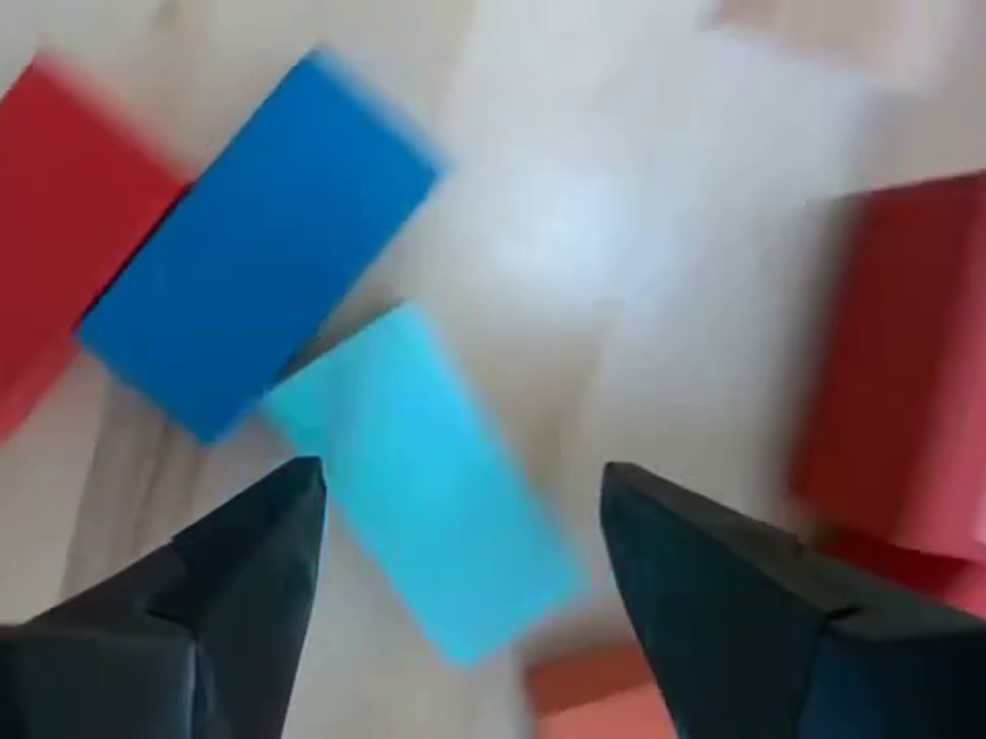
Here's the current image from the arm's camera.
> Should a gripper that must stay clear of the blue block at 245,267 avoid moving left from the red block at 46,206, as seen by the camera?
No
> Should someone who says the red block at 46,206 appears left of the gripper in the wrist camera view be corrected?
No
